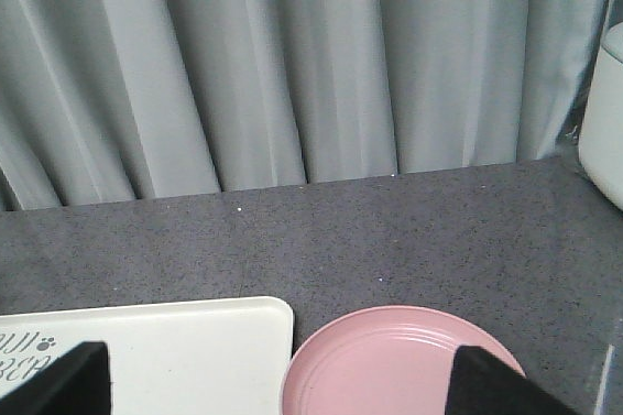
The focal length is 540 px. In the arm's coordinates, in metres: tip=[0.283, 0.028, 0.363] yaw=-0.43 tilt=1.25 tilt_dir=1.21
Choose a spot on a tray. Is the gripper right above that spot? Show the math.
Tray: pixel (197, 352)
Where the gripper would land: below the picture
Gap right in the picture ≈ -0.138 m
Gap up in the picture ≈ 0.275 m
Picture right, in the arm's axes = (cos(yaw), sin(yaw)) = (cos(-0.43), sin(-0.43)) = (0.909, -0.417)
Picture up, in the arm's axes = (-sin(yaw), cos(yaw)) = (0.417, 0.909)
Move = gap right · picture right + gap up · picture up = -0.138 · (0.909, -0.417) + 0.275 · (0.417, 0.909) = (-0.011, 0.308) m
Target = tip + move = (0.283, 0.028) + (-0.011, 0.308) = (0.272, 0.336) m
Distance to move = √((-0.011)² + 0.308²) = 0.308 m
Lined up (within 0.02 m)? 0.308 ≥ 0.02, so no
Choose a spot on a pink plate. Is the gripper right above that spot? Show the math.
Pink plate: pixel (394, 408)
Where the gripper would land: below the picture
Gap right in the picture ≈ 0.041 m
Gap up in the picture ≈ 0.188 m
Picture right, in the arm's axes = (cos(yaw), sin(yaw)) = (cos(-0.43), sin(-0.43)) = (0.909, -0.417)
Picture up, in the arm's axes = (-sin(yaw), cos(yaw)) = (0.417, 0.909)
Move = gap right · picture right + gap up · picture up = 0.041 · (0.909, -0.417) + 0.188 · (0.417, 0.909) = (0.116, 0.154) m
Target = tip + move = (0.283, 0.028) + (0.116, 0.154) = (0.399, 0.182) m
Distance to move = √(0.116² + 0.154²) = 0.193 m
Lined up (within 0.02 m)? 0.193 ≥ 0.02, so no
